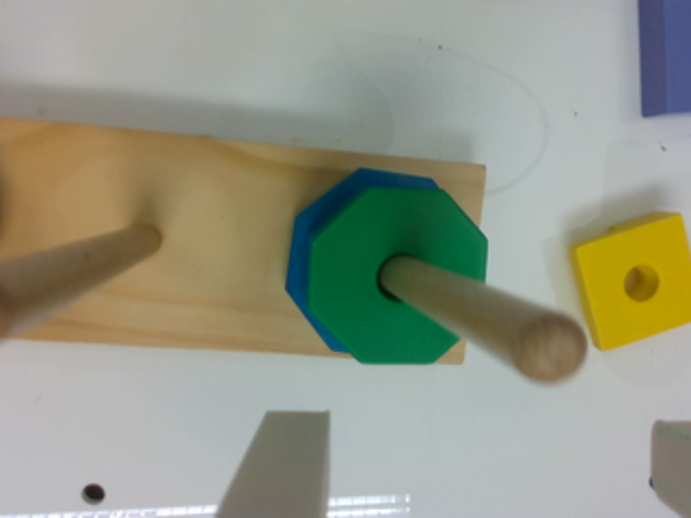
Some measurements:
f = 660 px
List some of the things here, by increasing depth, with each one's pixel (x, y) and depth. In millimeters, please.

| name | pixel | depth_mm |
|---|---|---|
| green octagonal block | [346, 296] | 231 |
| wooden peg board | [225, 212] | 284 |
| purple block | [664, 24] | 302 |
| yellow square block | [633, 279] | 317 |

